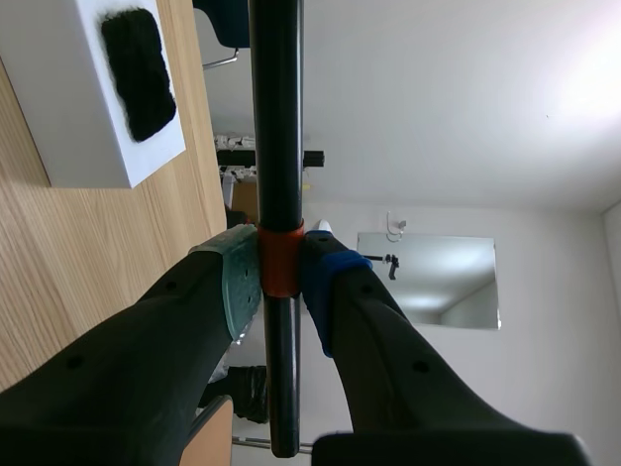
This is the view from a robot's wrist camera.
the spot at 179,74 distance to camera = 55.5 centimeters.
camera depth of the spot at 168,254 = 54.9 centimeters.
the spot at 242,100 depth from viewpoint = 191.3 centimeters.
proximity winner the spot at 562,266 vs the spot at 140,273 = The spot at 140,273.
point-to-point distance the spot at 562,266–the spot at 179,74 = 288.2 centimeters.
